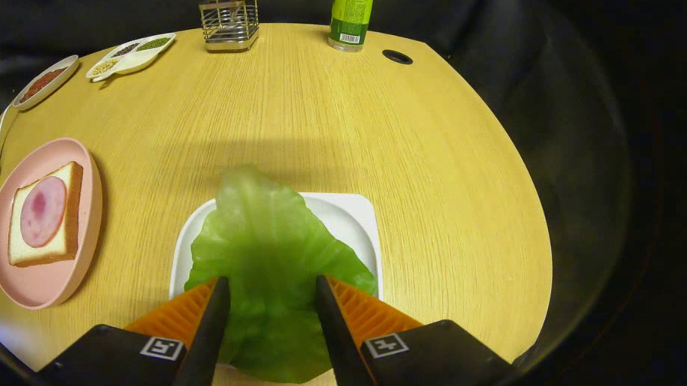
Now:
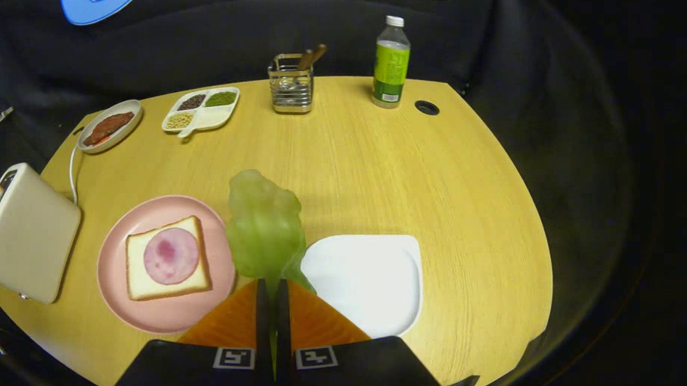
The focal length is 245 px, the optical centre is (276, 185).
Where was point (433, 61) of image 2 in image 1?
[410, 24]
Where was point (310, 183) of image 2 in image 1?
[222, 121]
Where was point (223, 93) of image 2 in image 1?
[159, 39]
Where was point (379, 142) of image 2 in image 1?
[328, 80]
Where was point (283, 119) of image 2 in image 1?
[214, 57]
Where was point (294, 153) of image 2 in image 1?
[213, 89]
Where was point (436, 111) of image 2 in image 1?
[409, 61]
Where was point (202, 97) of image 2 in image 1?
[136, 45]
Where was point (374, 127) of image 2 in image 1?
[325, 65]
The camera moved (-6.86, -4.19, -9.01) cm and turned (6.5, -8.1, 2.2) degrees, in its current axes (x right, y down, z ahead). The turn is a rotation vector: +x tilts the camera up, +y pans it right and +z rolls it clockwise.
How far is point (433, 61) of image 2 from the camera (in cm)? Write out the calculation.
In image 1: (410, 24)
Lens distortion: too large to triangulate
Depth ≈ 54.3 cm
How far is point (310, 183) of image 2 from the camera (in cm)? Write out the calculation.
In image 1: (222, 121)
Lens distortion: too large to triangulate
Depth ≈ 33.4 cm
